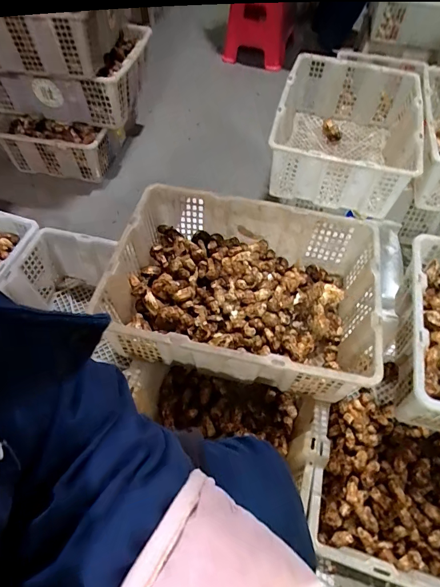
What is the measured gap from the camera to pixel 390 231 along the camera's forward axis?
1.123 m

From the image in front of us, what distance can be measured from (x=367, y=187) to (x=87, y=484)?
2.872ft

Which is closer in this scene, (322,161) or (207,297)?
(207,297)

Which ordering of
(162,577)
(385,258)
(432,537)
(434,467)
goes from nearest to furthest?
(162,577) < (432,537) < (434,467) < (385,258)

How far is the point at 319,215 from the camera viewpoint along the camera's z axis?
0.781 m

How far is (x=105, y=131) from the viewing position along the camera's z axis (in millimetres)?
1139

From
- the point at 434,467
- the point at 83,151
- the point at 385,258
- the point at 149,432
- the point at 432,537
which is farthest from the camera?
the point at 83,151

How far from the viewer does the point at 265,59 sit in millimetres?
1630

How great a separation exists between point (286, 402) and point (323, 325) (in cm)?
20.9

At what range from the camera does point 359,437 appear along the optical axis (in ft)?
2.606

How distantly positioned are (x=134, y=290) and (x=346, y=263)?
46.3cm

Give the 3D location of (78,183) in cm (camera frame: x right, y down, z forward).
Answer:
(-48.6, -37.6, 130.6)

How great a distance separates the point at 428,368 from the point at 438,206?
0.566 metres

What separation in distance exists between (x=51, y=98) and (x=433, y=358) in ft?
3.785

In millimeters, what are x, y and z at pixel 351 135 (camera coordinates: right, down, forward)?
(401, -481, 1162)

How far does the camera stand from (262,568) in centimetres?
24.0

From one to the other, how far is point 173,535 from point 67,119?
1.234 m

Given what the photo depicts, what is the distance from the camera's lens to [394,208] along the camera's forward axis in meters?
1.082

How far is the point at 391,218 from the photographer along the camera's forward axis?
3.635ft

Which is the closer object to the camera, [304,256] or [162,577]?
[162,577]

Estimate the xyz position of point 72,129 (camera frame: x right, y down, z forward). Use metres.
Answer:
(-0.454, -0.507, 1.178)

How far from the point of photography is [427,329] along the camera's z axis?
0.650 metres

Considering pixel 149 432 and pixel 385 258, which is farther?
pixel 385 258
